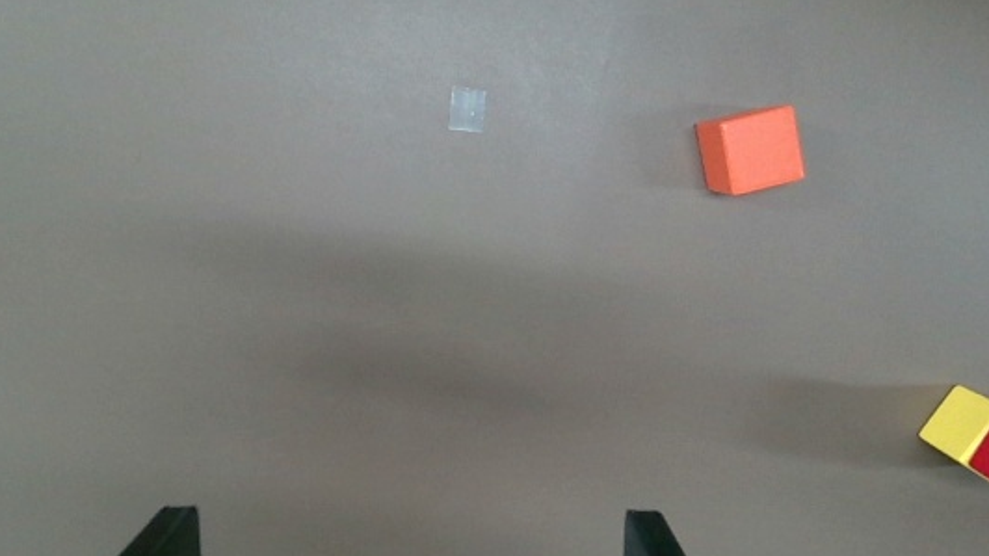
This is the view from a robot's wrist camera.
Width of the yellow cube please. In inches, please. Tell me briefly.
1.5 inches wide.
